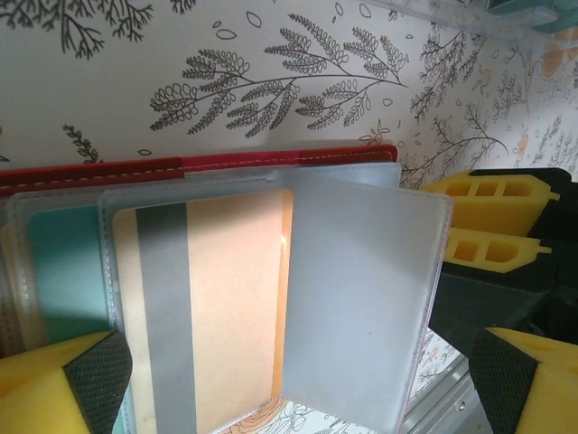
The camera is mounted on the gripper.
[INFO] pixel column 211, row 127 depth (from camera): 10cm
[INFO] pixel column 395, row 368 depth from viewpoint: 12cm
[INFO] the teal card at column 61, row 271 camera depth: 8cm
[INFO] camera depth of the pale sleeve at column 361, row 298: 12cm
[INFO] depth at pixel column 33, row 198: 8cm
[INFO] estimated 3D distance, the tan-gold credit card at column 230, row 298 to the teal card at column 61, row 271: 5cm
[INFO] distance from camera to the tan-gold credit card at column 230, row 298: 11cm
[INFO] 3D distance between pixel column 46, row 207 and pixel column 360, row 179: 10cm
